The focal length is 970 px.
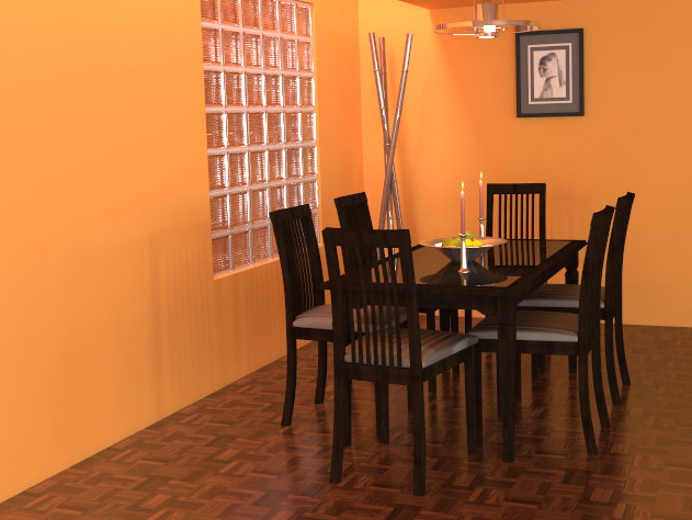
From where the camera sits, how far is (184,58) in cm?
387

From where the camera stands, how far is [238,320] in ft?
14.2

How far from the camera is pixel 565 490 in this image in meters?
2.91

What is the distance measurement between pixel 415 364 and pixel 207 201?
58.9 inches

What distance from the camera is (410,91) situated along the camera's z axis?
540cm

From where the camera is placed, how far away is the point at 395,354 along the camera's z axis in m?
2.96

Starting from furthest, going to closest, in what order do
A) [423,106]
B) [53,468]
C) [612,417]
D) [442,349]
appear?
[423,106] > [612,417] > [53,468] > [442,349]

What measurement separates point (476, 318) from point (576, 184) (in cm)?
93

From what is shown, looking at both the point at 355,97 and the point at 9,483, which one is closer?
the point at 9,483

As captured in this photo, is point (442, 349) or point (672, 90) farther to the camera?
point (672, 90)

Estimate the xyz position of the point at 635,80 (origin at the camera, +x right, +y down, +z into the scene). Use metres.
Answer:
(1.49, -0.92, 4.91)

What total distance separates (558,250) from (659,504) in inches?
51.7

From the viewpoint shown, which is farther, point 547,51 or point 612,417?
point 547,51

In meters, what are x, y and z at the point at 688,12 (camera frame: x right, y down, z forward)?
(1.72, -1.24, 4.76)

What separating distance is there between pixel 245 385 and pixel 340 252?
1.29 metres

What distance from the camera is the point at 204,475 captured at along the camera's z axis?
319cm

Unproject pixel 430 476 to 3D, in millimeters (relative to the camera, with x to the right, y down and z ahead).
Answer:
(267, 680, 3079)

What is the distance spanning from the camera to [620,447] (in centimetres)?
326

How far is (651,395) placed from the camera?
3.83m

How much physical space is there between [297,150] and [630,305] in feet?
6.32

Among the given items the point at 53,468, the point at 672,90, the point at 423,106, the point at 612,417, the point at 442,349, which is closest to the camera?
the point at 442,349

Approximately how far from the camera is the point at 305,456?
3.31 meters

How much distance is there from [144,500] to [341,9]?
3.12 metres
